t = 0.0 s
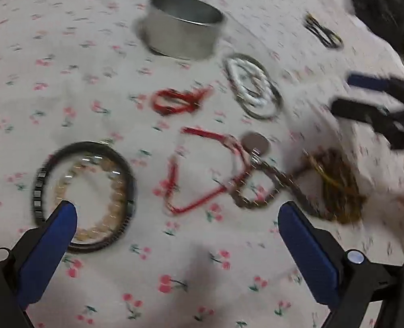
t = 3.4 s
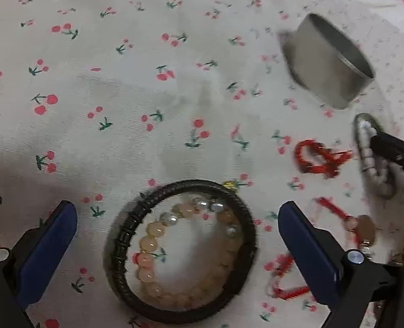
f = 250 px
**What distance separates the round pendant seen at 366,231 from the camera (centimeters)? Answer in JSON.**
{"result_cm": 17.2}

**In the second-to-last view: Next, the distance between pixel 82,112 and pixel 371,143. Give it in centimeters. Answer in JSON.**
{"result_cm": 37.8}

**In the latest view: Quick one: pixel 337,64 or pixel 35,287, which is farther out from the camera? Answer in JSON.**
{"result": "pixel 337,64"}

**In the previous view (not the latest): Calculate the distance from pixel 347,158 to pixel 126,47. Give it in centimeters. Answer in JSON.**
{"result_cm": 29.2}

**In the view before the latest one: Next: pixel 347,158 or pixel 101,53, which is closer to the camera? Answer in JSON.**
{"result": "pixel 101,53"}

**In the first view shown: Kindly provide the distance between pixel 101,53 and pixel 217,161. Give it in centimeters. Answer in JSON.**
{"result_cm": 14.9}

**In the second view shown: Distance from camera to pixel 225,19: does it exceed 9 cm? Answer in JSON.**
{"result": true}

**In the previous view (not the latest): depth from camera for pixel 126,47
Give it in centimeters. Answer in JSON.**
{"result_cm": 23.9}

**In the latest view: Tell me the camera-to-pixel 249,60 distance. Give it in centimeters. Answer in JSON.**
{"result_cm": 17.0}

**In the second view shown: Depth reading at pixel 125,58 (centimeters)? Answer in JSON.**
{"result_cm": 14.3}

